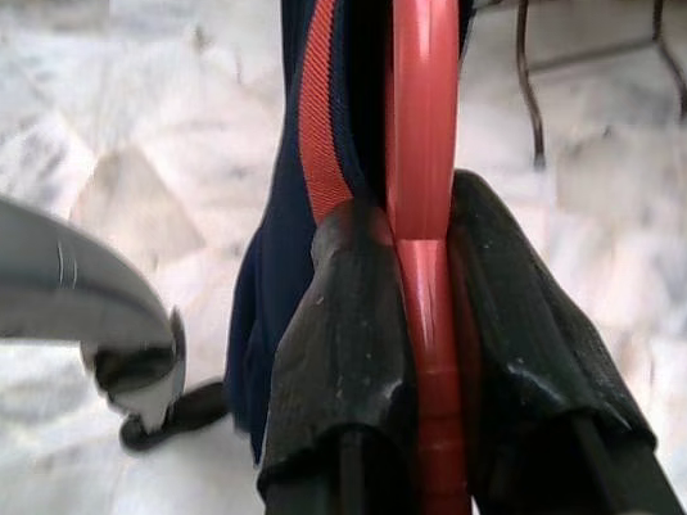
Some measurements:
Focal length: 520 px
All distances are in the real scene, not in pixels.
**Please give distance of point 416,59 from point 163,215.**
42.2 inches.

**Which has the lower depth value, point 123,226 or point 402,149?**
Point 402,149.

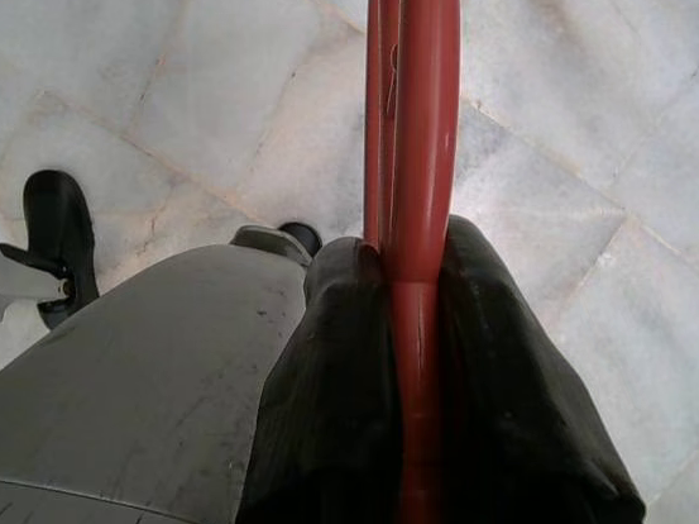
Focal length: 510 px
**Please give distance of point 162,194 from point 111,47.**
6.7 inches.

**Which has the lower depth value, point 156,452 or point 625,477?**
Point 625,477.

